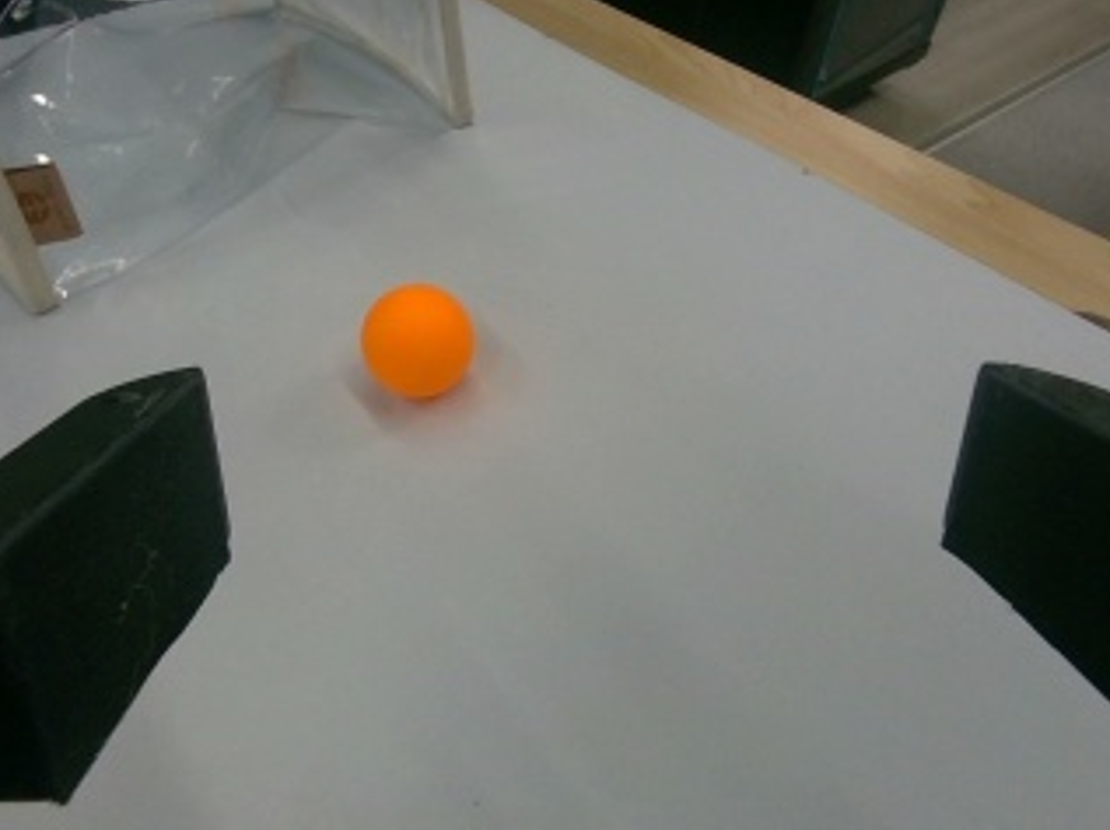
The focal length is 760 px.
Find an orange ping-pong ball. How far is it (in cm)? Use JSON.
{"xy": [414, 323], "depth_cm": 25.8}
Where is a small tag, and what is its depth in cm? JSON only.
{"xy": [33, 180], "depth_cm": 28.0}
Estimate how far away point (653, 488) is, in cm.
25.7
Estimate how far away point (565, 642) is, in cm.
22.1
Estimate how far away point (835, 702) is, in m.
0.210
